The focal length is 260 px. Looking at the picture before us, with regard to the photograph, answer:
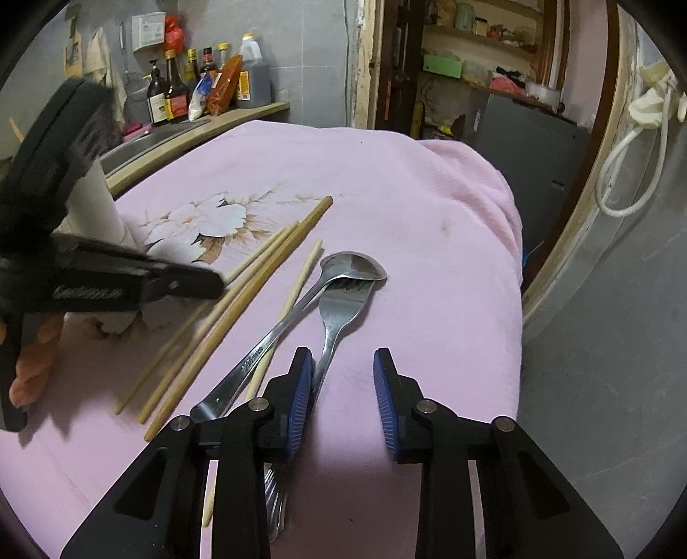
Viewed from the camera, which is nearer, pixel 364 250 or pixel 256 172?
pixel 364 250

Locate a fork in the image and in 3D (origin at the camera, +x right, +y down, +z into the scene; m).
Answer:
(344, 305), at (0.002, 0.010, 0.146)

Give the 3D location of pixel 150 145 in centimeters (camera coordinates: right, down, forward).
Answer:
(-61.3, -45.7, 59.2)

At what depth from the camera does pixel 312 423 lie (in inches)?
4.27

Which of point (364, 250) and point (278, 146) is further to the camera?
point (278, 146)

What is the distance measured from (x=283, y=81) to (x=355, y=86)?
0.742ft

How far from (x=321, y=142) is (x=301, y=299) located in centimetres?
27.7

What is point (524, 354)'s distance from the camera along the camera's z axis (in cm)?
85.9

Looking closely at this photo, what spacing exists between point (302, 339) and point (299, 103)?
76.9cm

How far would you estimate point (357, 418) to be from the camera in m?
0.111

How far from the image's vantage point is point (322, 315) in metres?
0.143

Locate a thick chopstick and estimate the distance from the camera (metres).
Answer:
[248,291], 0.161 metres

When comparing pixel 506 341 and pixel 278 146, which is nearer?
pixel 506 341

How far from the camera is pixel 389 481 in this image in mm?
89

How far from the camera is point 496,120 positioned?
697 millimetres

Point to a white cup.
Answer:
(95,202)

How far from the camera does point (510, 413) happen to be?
4.25 inches

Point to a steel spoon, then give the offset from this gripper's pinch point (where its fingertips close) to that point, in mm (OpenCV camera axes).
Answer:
(357, 267), offset (9, -49, 32)

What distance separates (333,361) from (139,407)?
118mm

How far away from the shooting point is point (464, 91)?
4.193ft

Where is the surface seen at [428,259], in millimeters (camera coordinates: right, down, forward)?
(63, -19, 181)
